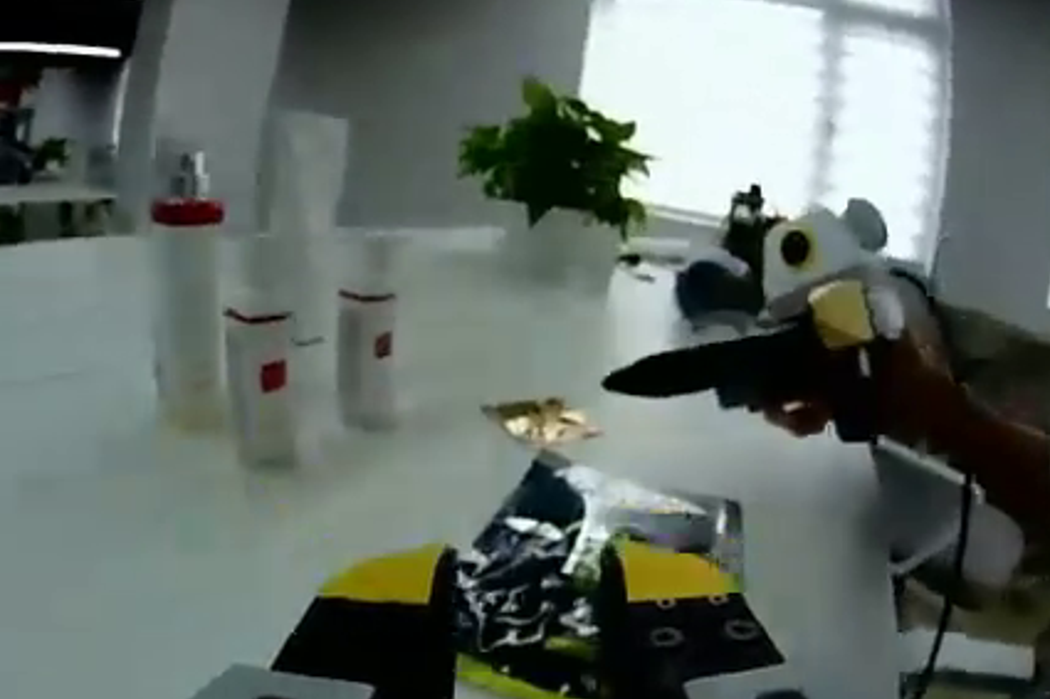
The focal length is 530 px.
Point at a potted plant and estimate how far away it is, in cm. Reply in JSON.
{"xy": [559, 159], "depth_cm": 92.3}
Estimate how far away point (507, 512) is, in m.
0.239
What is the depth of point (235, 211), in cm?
261.3
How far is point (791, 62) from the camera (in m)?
1.913
